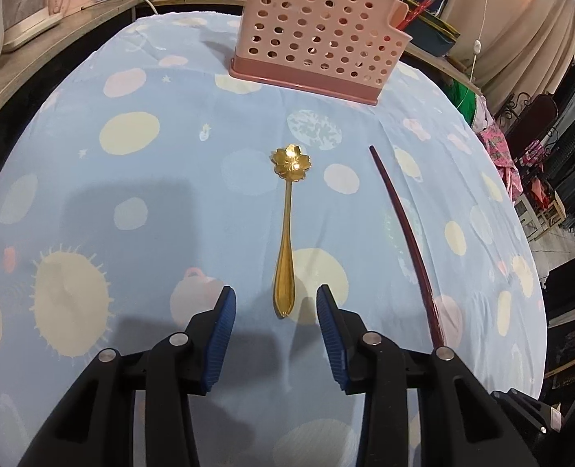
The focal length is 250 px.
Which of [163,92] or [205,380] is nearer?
[205,380]

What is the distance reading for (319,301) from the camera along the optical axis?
0.12 meters

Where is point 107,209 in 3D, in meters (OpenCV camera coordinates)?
(-0.114, -0.015, 0.129)

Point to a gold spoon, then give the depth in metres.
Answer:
[286,242], 0.153 metres

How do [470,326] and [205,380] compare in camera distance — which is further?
[470,326]

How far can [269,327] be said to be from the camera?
0.13 meters

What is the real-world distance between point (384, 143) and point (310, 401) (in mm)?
232

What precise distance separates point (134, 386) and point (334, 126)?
0.783 feet

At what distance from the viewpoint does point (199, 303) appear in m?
0.12

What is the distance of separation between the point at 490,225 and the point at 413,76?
37.3 cm

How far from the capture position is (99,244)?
119 millimetres

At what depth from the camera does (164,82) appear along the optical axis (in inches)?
7.61

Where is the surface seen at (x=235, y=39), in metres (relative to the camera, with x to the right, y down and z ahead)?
(-0.071, -0.279, 0.276)

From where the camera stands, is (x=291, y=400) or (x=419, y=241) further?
(x=419, y=241)

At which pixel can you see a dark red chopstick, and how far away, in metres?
(415, 250), 0.178 metres

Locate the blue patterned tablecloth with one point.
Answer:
(111, 205)

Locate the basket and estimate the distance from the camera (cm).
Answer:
[315,39], 19.4 cm

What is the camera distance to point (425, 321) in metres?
0.15

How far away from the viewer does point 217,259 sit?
13.7 centimetres

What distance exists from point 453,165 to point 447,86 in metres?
0.77

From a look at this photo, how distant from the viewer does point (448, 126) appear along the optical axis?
1.061 ft
